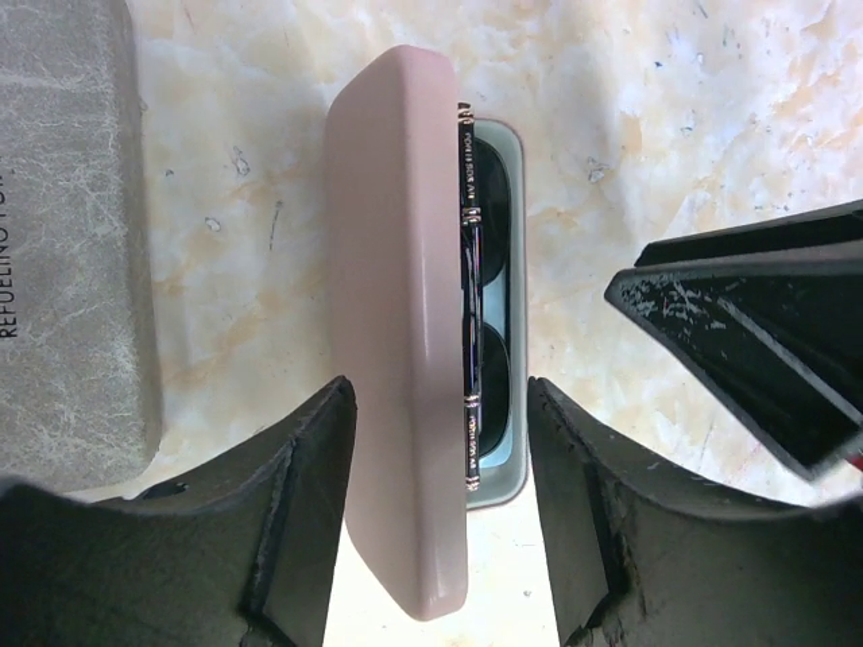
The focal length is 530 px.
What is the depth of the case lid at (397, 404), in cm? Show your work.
Physical span ≈ 15.5 cm
Endpoints: (390, 50), (401, 605)
Span in pixels = √((401 − 390)² + (605 − 50)²) = 555 px
Distance = focal length × physical span / span in pixels = 530 × 15.5 / 555 = 14.8 cm
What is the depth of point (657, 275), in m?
0.16
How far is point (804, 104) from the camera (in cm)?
28.0
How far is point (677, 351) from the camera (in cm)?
16.9
